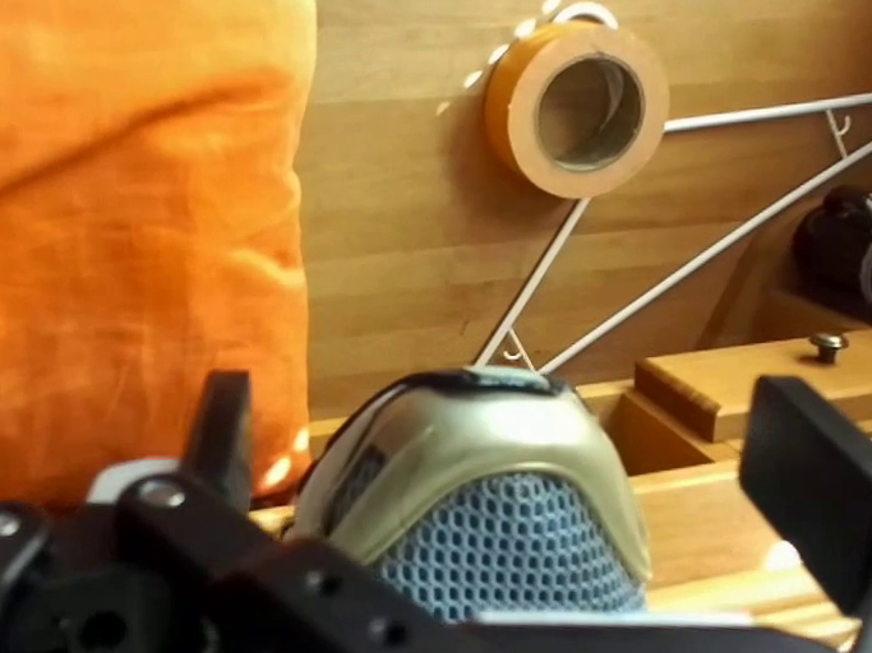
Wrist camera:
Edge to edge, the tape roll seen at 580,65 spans 127 mm.
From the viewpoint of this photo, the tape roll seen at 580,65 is 673 mm away.
